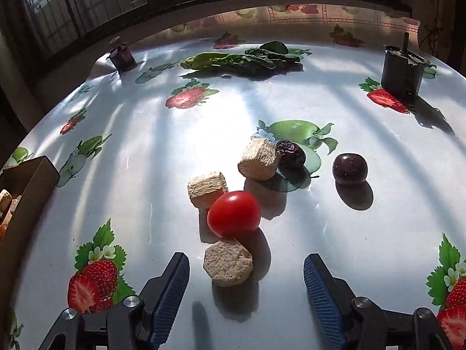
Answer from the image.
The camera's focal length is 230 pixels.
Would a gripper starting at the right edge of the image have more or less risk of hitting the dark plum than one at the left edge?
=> more
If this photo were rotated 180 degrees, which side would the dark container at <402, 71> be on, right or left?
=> left
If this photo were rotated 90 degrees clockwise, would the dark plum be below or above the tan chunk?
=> below
